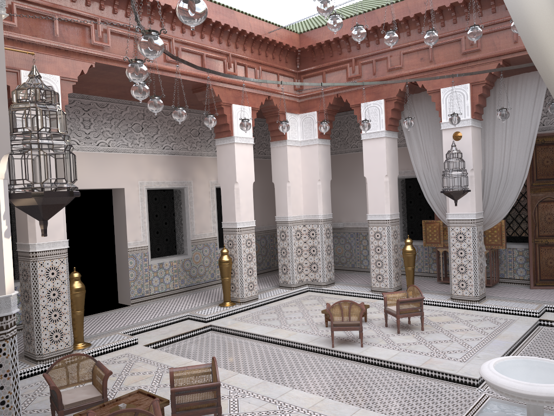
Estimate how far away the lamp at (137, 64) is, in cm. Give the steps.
Edge pixels: (134, 33), (149, 91)
Physical size ≈ 25.6 cm
Size in pixels = sqrt((149 - 134)^2 + (91 - 33)^2) = 60 px
Focal length ≈ 480 px
Distance from the camera = focal length * physical size / size in pixels = 480 * 25.6 / 60 = 204.8 cm
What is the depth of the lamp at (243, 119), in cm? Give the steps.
Edge pixels: (243, 81), (243, 131)
Physical size ≈ 33.2 cm
Size in pixels = 131 - 81 = 50 px
Distance from the camera = focal length * physical size / size in pixels = 480 * 33.2 / 50 = 318.7 cm
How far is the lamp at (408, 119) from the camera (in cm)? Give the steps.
Edge pixels: (408, 82), (403, 126)
Physical size ≈ 32.6 cm
Size in pixels = sqrt((408 - 403)^2 + (126 - 82)^2) = 44 px
Distance from the camera = focal length * physical size / size in pixels = 480 * 32.6 / 44 = 355.6 cm
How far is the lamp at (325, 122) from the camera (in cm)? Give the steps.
Edge pixels: (321, 82), (328, 130)
Physical size ≈ 34.9 cm
Size in pixels = sqrt((328 - 321)^2 + (130 - 82)^2) = 49 px
Distance from the camera = focal length * physical size / size in pixels = 480 * 34.9 / 49 = 341.9 cm
